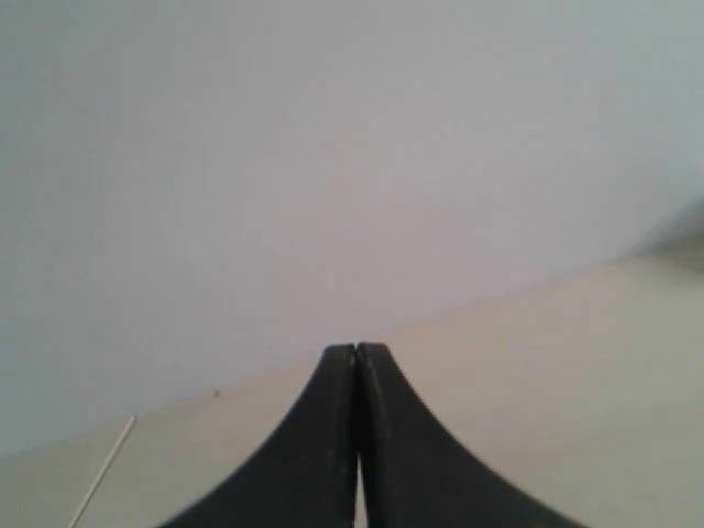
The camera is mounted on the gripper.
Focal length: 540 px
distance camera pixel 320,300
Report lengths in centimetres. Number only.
67.8

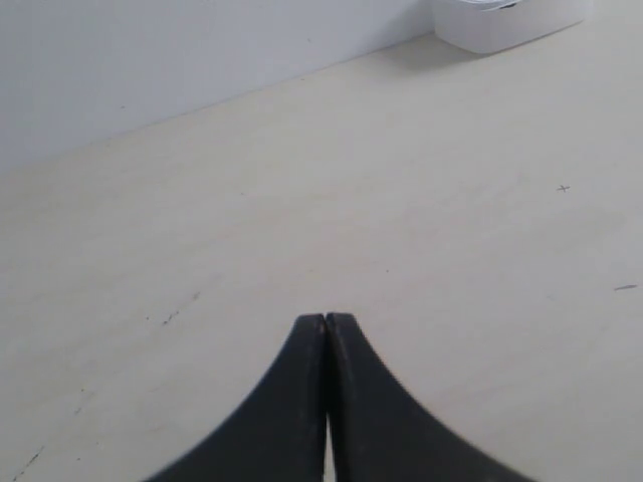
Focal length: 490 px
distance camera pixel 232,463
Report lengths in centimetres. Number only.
6.1

